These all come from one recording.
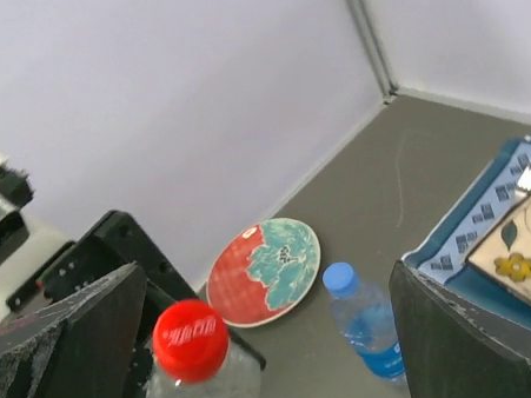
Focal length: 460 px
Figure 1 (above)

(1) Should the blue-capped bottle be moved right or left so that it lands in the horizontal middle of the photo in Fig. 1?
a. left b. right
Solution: a
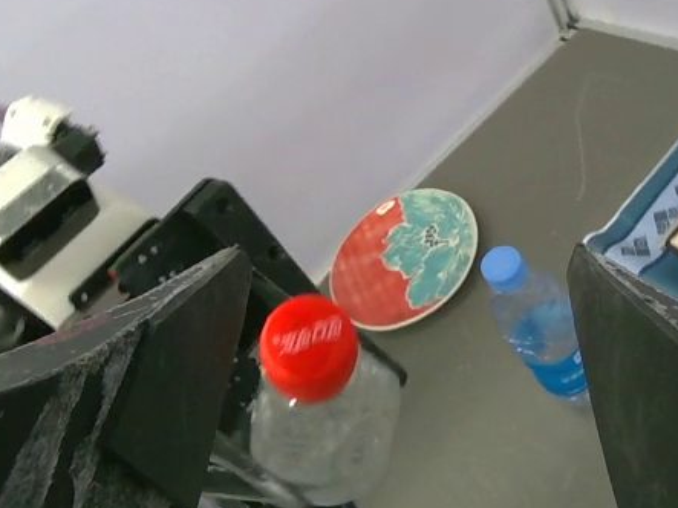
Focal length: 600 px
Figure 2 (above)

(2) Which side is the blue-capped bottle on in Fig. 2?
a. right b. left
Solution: a
